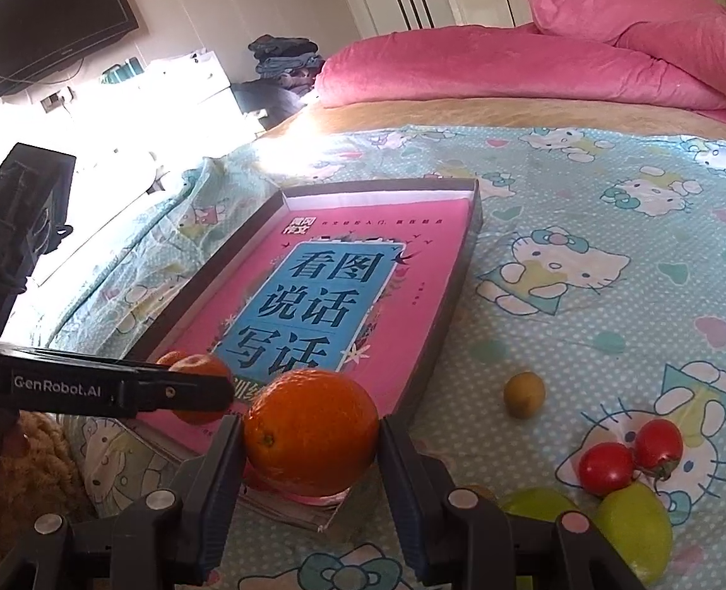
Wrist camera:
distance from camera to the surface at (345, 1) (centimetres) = 264.6
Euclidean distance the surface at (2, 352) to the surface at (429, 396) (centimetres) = 21.2
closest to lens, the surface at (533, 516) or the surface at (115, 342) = surface at (533, 516)
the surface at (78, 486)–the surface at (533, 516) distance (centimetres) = 33.3
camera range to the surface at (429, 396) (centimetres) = 21.9
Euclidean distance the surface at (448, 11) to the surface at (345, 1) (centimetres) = 87.7
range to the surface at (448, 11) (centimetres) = 248.0
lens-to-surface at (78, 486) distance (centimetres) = 23.1
